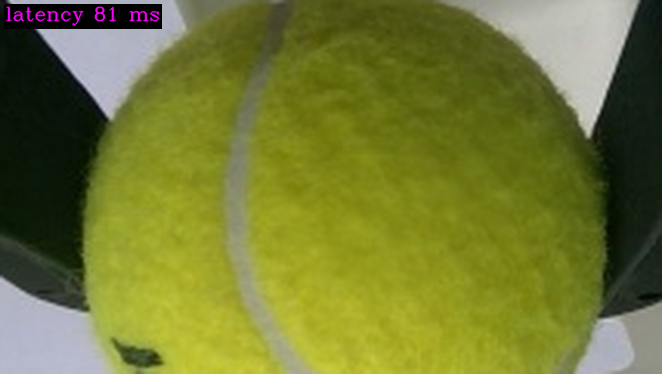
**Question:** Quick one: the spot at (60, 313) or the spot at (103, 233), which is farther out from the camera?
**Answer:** the spot at (60, 313)

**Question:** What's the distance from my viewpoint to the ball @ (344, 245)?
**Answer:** roughly 7.2 centimeters

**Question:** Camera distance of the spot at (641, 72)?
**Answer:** roughly 8.2 centimeters

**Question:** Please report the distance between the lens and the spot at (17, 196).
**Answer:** roughly 9.0 centimeters

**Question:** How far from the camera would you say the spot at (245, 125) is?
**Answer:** roughly 7.7 centimeters

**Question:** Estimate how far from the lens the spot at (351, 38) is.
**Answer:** roughly 8.0 centimeters

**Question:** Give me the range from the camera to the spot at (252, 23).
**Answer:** roughly 8.6 centimeters

